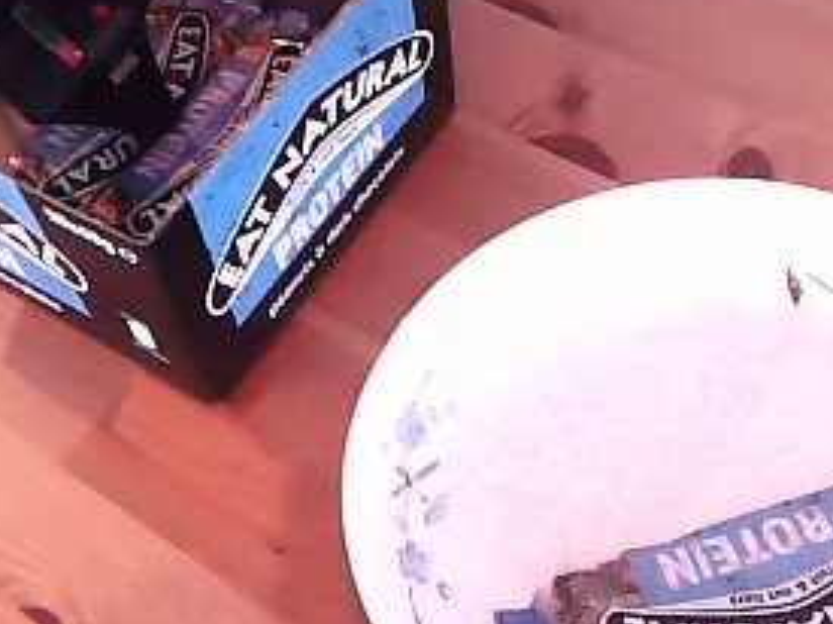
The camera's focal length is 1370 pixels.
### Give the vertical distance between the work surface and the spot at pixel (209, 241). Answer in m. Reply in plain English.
It's 0.071 metres up.

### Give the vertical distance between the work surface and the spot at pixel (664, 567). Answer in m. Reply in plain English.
Its height is 0.027 metres.

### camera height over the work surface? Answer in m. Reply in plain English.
The camera is at 0.369 metres.

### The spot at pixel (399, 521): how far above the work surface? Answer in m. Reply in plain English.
It's 0.022 metres up.

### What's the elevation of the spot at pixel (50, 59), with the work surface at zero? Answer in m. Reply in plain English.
It's 0.094 metres up.

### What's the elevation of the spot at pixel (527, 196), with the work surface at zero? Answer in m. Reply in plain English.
It's 0.000 metres up.

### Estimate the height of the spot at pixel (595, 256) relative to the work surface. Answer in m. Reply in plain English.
Its height is 0.028 metres.

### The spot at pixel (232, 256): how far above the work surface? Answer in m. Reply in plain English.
It's 0.058 metres up.

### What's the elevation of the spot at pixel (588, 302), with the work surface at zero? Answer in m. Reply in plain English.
It's 0.019 metres up.

